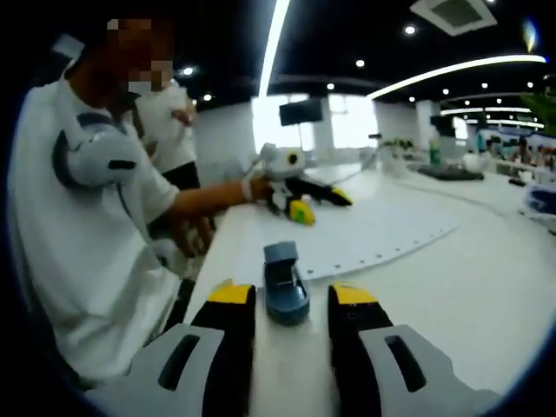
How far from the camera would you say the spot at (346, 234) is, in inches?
9.1
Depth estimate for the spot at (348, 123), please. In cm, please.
451.0
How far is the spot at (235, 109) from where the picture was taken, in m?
3.983
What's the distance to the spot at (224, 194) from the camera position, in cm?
44.6
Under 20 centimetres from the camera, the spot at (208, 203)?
no
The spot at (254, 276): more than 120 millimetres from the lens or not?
yes
